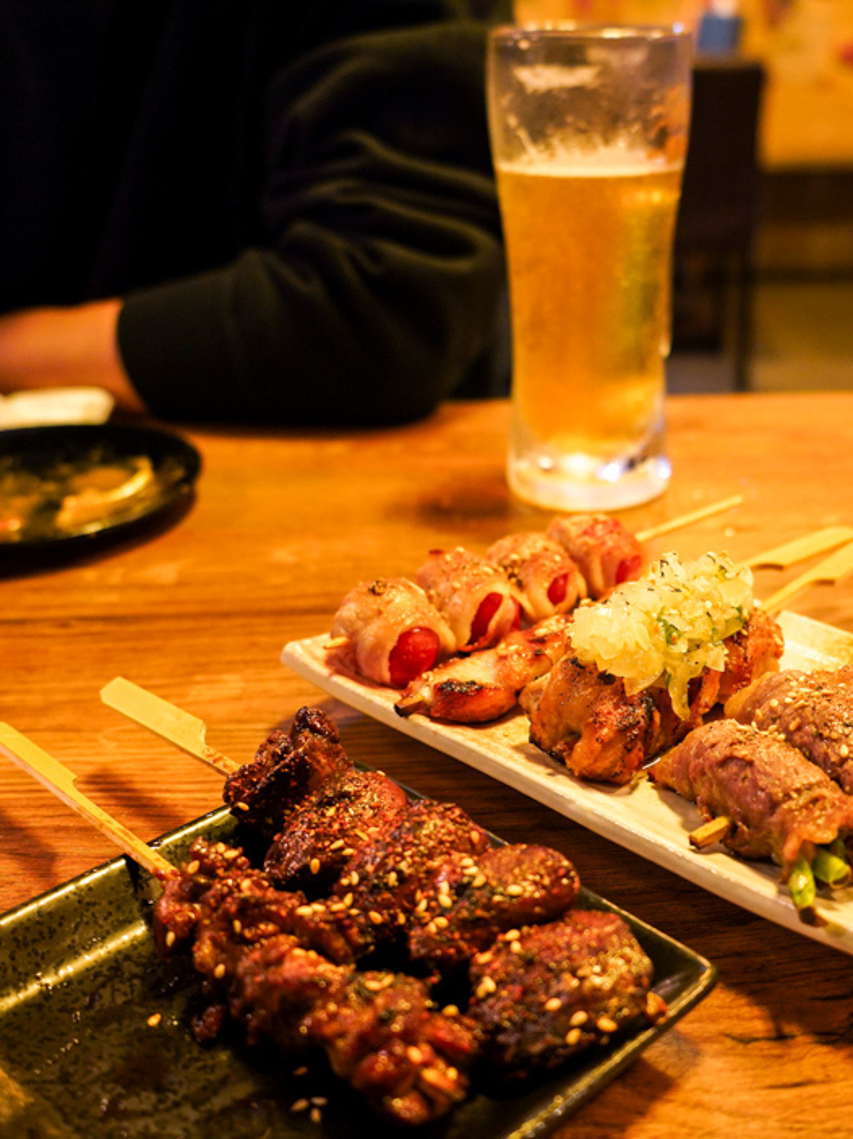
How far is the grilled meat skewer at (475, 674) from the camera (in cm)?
33.1
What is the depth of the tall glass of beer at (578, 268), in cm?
44.6
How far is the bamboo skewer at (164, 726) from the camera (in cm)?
32.1
